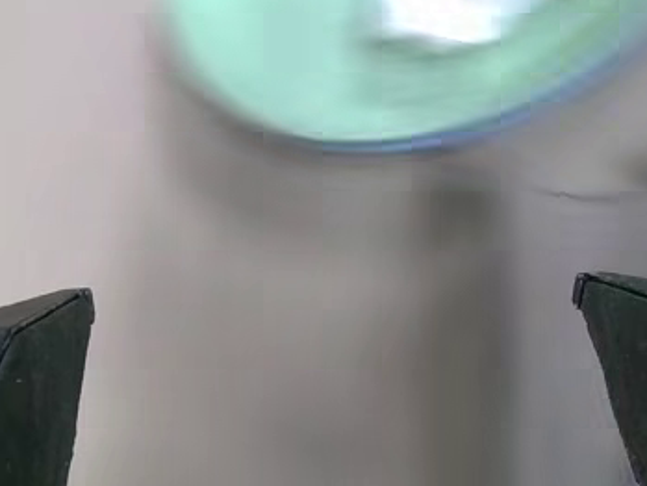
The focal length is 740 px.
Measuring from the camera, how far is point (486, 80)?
0.725 feet

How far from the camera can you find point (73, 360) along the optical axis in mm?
95

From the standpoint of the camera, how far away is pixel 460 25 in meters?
0.228

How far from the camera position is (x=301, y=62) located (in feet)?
0.839

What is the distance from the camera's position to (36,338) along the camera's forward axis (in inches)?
3.17

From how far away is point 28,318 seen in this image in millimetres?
82

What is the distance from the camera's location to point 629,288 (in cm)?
9.9

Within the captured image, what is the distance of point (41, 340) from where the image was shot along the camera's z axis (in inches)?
3.26

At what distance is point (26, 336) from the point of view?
0.256ft

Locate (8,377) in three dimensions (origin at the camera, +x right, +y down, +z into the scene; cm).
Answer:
(-3.2, 1.4, 7.2)
